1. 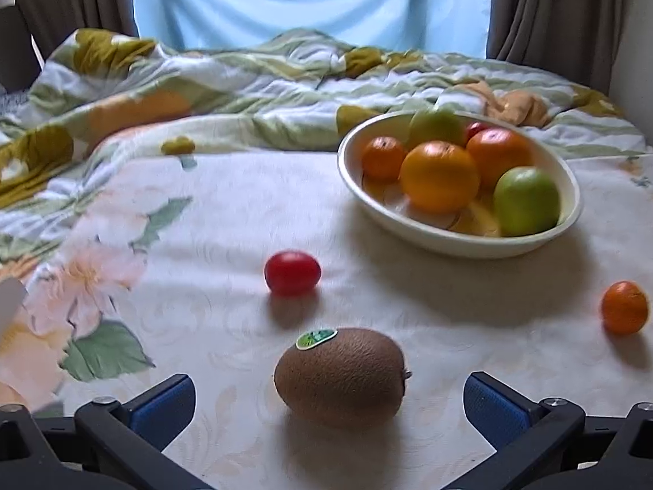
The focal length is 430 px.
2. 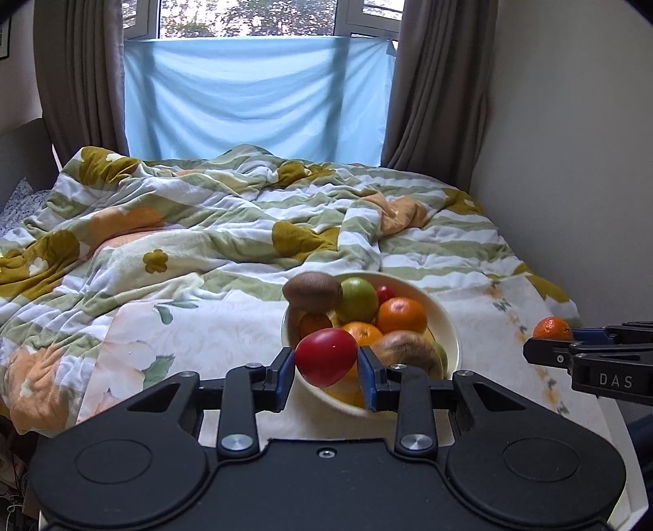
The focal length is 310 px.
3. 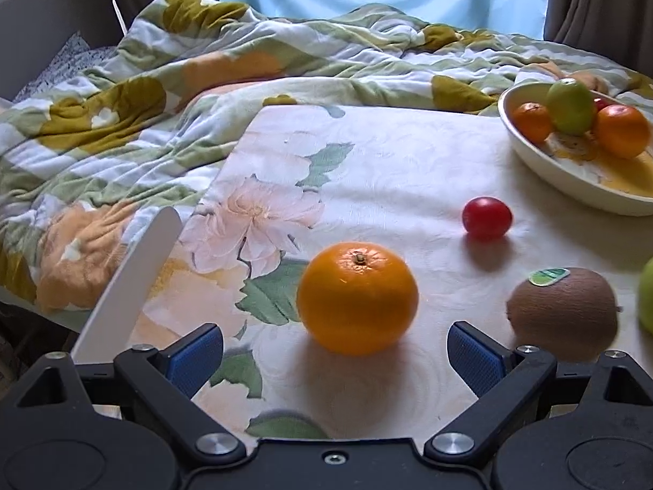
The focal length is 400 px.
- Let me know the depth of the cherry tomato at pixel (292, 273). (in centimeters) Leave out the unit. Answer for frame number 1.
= 25
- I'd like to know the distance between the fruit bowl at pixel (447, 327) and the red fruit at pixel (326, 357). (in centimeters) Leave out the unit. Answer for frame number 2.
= 24
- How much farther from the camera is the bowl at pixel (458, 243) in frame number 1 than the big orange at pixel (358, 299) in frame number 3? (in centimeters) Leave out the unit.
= 8
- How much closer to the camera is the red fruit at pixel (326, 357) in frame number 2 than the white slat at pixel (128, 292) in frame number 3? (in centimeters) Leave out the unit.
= 6
